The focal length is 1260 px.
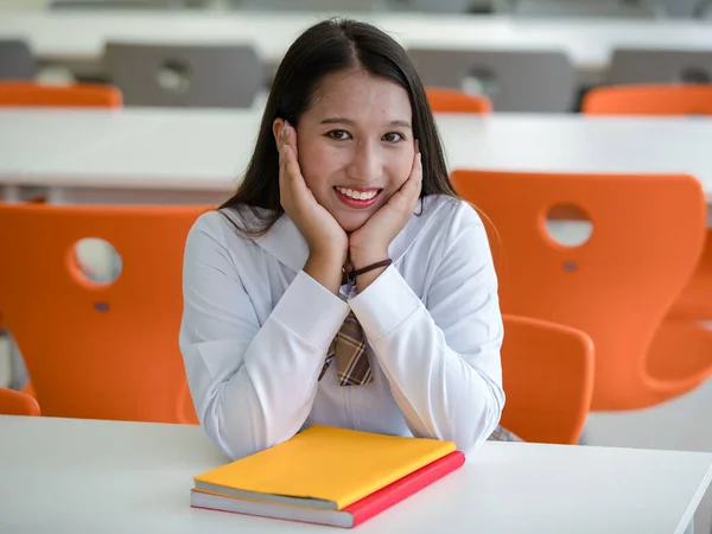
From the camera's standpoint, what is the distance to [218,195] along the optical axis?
3.16 m

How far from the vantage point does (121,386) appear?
2277mm

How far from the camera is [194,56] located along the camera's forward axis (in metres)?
5.12

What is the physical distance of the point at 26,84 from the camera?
456 centimetres

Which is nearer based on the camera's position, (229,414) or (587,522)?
(587,522)

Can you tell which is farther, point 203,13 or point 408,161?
point 203,13

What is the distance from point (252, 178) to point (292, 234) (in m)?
0.13

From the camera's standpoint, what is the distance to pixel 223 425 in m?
1.57

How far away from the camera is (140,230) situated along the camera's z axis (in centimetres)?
212

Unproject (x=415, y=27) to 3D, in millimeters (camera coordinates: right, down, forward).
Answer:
(272, -1086, 5711)

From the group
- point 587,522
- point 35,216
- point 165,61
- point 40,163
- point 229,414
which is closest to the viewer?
point 587,522

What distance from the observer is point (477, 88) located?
650cm

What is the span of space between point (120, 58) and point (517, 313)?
293cm

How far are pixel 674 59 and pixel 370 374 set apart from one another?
3824 millimetres

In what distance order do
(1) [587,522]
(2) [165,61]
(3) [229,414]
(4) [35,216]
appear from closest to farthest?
1. (1) [587,522]
2. (3) [229,414]
3. (4) [35,216]
4. (2) [165,61]

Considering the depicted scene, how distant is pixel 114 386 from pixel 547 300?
91 cm

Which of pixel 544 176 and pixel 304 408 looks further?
pixel 544 176

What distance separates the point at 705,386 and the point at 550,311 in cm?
170

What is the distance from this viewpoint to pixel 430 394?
63.4 inches

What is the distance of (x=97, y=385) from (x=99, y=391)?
0.04 ft

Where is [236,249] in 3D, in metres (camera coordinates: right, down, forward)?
(-0.17, -0.02, 1.76)

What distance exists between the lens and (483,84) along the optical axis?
594cm

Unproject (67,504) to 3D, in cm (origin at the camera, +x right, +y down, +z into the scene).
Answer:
(-31, 26, 136)
